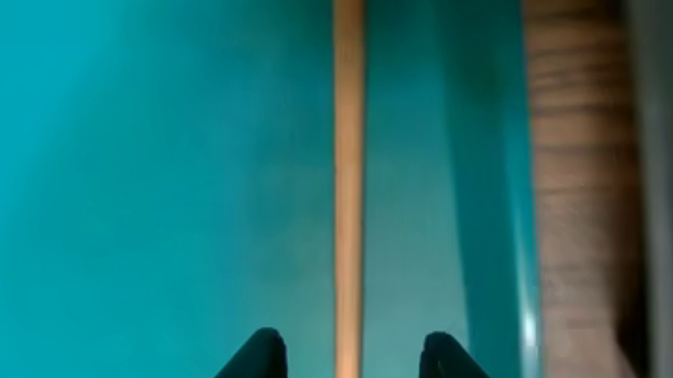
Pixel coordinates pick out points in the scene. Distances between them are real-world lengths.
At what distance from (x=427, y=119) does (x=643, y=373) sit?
0.283 feet

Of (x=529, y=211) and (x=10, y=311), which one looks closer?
(x=529, y=211)

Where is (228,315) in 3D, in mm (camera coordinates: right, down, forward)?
(-29, 33, 167)

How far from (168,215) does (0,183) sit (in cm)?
4.7

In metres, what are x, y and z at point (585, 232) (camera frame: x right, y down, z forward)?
(0.059, 0.010, 0.143)

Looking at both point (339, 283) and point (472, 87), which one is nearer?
point (472, 87)

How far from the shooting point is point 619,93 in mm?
130

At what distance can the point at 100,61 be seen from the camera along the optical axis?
0.14 metres

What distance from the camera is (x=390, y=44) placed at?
131mm

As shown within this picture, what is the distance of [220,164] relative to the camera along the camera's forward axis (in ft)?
0.49

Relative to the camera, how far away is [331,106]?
139mm

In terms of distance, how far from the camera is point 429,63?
13.1cm

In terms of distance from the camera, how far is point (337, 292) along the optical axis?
0.510 ft

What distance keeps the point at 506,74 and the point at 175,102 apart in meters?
0.08

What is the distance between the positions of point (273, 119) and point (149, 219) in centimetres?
4.4

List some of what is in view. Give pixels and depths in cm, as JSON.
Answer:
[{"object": "chopstick", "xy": [350, 87], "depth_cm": 13.6}]

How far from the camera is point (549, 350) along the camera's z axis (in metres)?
0.16

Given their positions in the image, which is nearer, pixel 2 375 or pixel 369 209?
pixel 369 209
